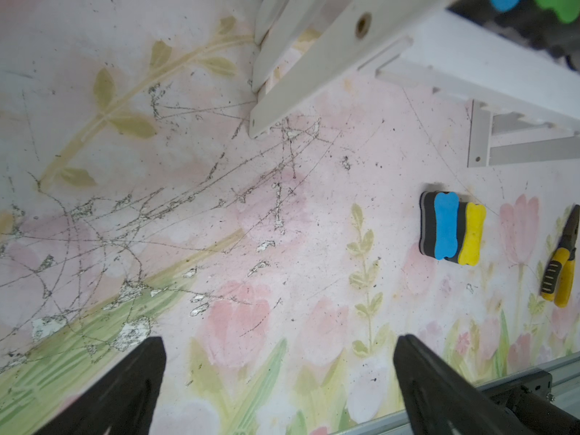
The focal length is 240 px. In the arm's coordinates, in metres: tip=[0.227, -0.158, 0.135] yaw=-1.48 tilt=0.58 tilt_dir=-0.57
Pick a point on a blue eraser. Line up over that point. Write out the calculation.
Blue eraser: pixel (445, 200)
Where the gripper would land: (227, 272)
Gap right in the picture ≈ 0.239 m
Gap up in the picture ≈ 0.058 m
Picture right, in the arm's axes = (cos(yaw), sin(yaw)) = (cos(-1.48), sin(-1.48)) = (0.091, -0.996)
Picture up, in the arm's axes = (-sin(yaw), cos(yaw)) = (0.996, 0.091)
Move = gap right × picture right + gap up × picture up = 0.239 × (0.091, -0.996) + 0.058 × (0.996, 0.091) = (0.080, -0.233) m
Goal = tip + move = (0.227, -0.158) + (0.080, -0.233) = (0.307, -0.391) m
Length of the move = √(0.080² + (-0.233)²) = 0.246 m
Already lined up (within 0.02 m)? 0.246 ≥ 0.02, so no
